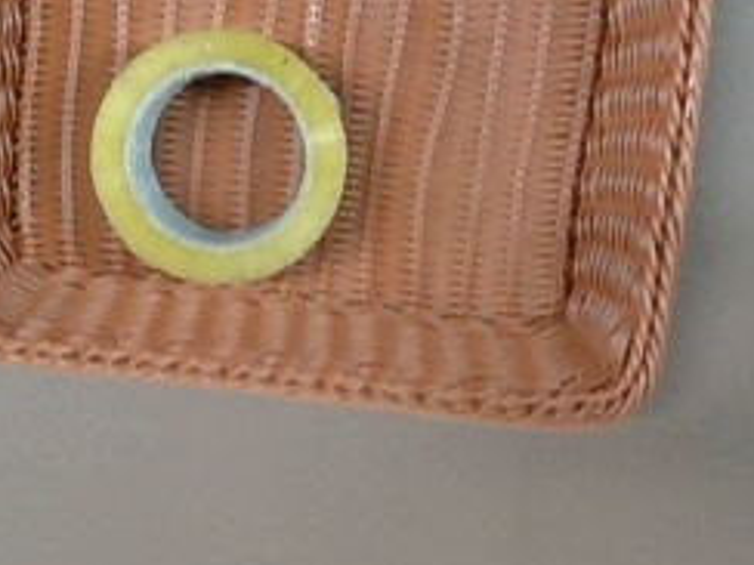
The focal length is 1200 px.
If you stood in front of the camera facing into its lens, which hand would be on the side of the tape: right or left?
Right.
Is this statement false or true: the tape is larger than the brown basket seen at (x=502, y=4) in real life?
False.
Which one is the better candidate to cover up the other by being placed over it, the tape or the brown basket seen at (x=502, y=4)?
The brown basket.
